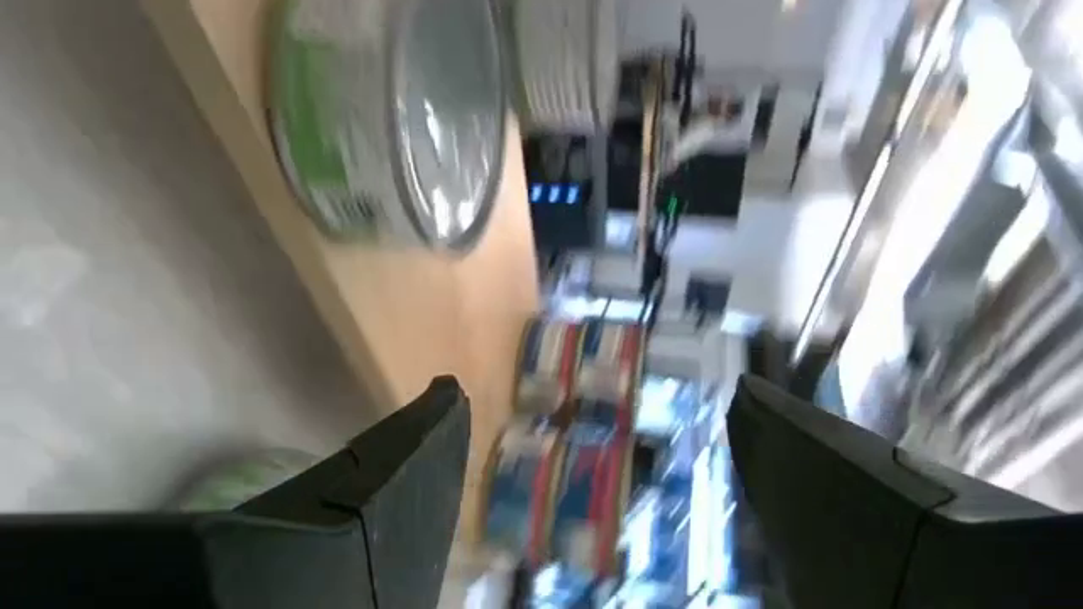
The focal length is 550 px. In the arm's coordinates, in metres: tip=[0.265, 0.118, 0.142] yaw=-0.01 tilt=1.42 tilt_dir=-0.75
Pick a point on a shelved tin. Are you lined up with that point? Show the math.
Shelved tin: pixel (398, 119)
Going straight down, the gripper lands at: (13, 294)
Error right in the image: about 0.050 m
Error up in the image: about 0.019 m
Image right, in the arm's axes = (cos(yaw), sin(yaw)) = (cos(-0.01), sin(-0.01)) = (1.000, -0.010)
Image up, in the arm's axes = (-sin(yaw), cos(yaw)) = (0.010, 1.000)
Move = error right * image right + error up * image up = 0.050 * (1.000, -0.010) + 0.019 * (0.010, 1.000) = (0.050, 0.018) m
Target = tip + move = (0.265, 0.118) + (0.050, 0.018) = (0.315, 0.136) m
Length of the move = sqrt(0.050^2 + 0.018^2) = 0.053 m
Lined up (within 0.02 m)? 0.053 >= 0.02, so no
